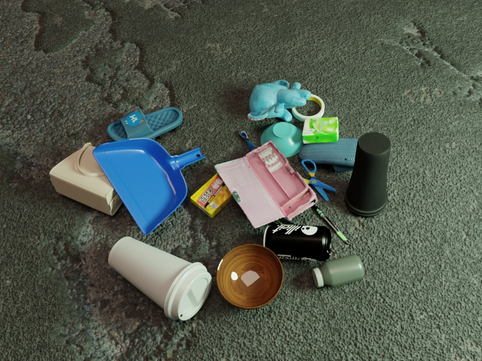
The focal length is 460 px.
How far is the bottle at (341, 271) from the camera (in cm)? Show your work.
Edges: (313, 278), (363, 265)
Real size across the line of sight ≈ 11.8 cm
Size in the image = sqrt((363 - 313)^2 + (278 - 265)^2) = 52 px
Depth = focal length * real size / size in the image = 460 * 11.8 / 52 = 104.4 cm
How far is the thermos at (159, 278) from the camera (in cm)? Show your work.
Edges: (120, 238), (200, 309)
Real size across the line of sight ≈ 23.7 cm
Size in the image = sqrt((200 - 120)^2 + (309 - 238)^2) = 107 px
Depth = focal length * real size / size in the image = 460 * 23.7 / 107 = 101.9 cm
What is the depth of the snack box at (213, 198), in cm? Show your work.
Edges: (195, 205), (222, 180)
Real size across the line of sight ≈ 9.6 cm
Size in the image = sqrt((222 - 195)^2 + (205 - 180)^2) = 37 px
Depth = focal length * real size / size in the image = 460 * 9.6 / 37 = 119.4 cm
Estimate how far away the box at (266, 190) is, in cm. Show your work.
Edges: (247, 153), (291, 220)
Real size across the line of sight ≈ 19.9 cm
Size in the image = sqrt((291 - 247)^2 + (220 - 153)^2) = 80 px
Depth = focal length * real size / size in the image = 460 * 19.9 / 80 = 114.4 cm
